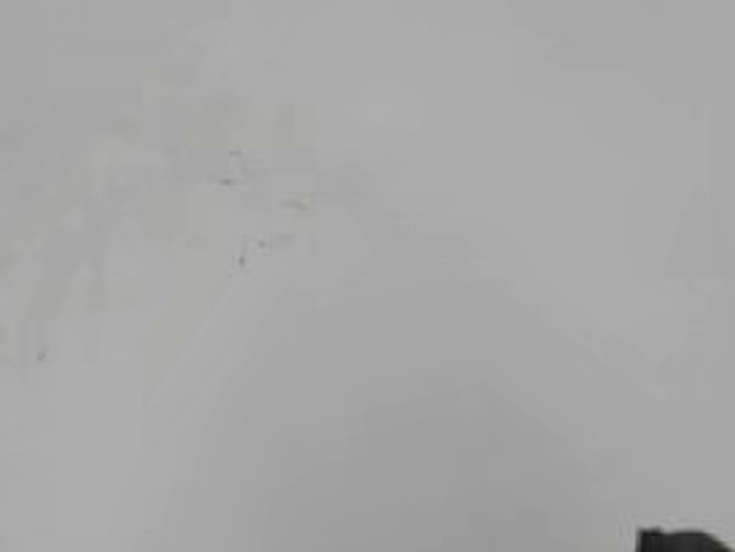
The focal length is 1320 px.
The camera's distance to the spot at (x=574, y=302) comes out to 44.5cm.
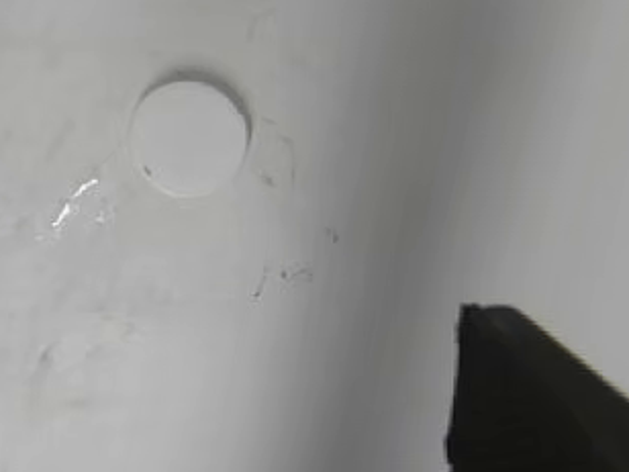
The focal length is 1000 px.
The camera's distance to the small wet-looking glint near (x=66, y=211) comes out to 32.9cm.
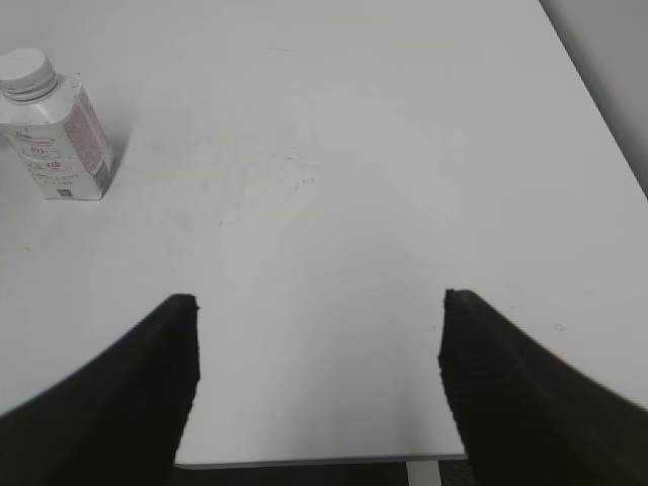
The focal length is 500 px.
The camera's distance to the bottle near (x=60, y=132) comes out to 38.3cm.
